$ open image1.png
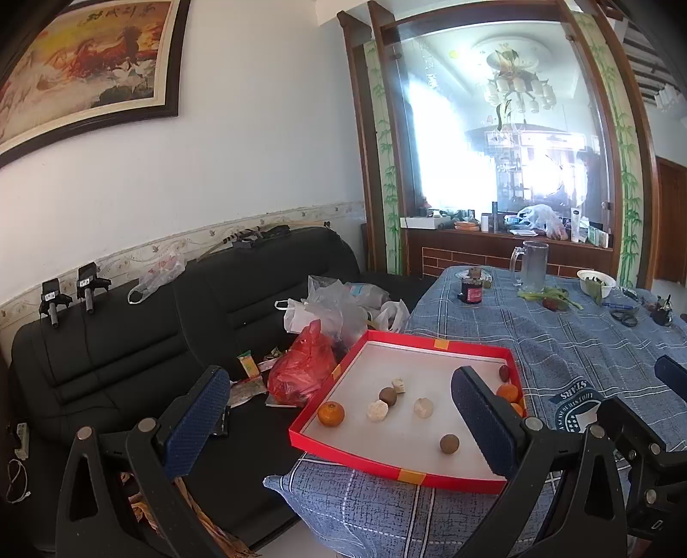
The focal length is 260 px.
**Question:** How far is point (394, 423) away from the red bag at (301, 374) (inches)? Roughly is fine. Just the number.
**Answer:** 19

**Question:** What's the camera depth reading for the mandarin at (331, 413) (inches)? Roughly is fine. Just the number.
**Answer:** 11

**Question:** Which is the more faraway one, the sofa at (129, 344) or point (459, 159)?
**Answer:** point (459, 159)

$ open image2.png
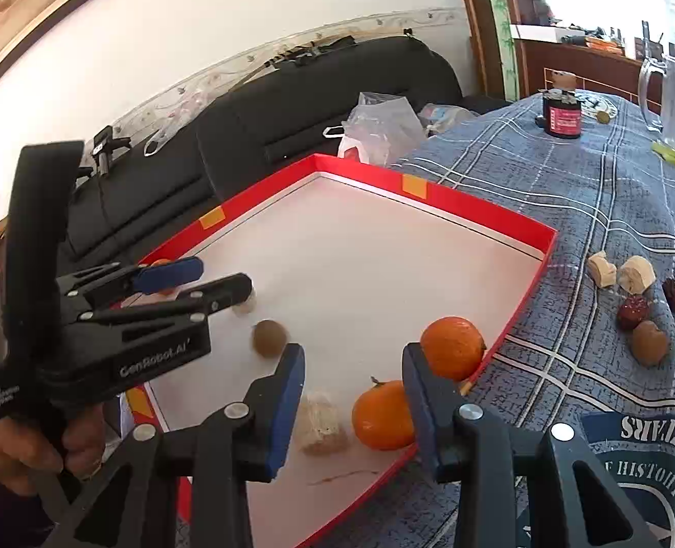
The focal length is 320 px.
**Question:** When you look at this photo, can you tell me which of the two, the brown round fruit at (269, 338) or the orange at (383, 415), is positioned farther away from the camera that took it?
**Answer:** brown round fruit

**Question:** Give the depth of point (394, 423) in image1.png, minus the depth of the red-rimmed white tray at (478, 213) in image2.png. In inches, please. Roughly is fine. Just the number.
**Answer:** 3

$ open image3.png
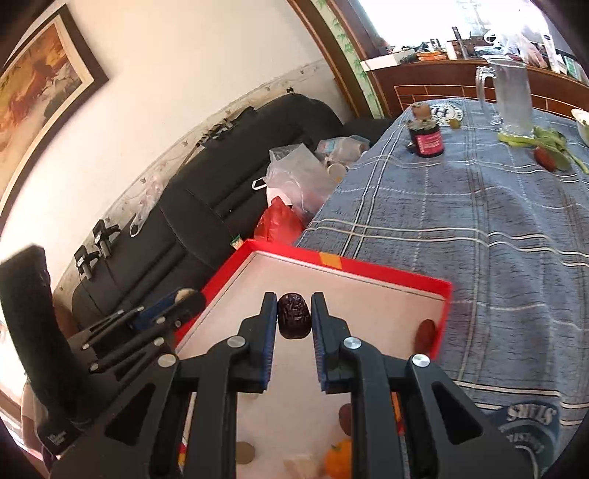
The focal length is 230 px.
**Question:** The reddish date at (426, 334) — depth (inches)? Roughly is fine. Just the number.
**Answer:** 6

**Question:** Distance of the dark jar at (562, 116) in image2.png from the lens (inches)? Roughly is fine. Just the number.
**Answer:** 11

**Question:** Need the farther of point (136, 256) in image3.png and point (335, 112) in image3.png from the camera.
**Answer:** point (335, 112) in image3.png

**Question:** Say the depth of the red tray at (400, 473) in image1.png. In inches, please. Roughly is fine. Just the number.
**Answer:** 8

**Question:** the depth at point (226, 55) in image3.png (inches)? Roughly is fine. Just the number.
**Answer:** 36

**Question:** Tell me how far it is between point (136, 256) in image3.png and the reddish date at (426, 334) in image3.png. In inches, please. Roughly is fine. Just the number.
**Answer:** 41

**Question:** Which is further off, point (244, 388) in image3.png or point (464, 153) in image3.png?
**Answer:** point (464, 153) in image3.png

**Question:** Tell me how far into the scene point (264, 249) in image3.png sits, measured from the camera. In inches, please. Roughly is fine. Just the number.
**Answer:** 12

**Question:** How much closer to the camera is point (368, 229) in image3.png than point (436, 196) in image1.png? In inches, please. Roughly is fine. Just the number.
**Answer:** 48

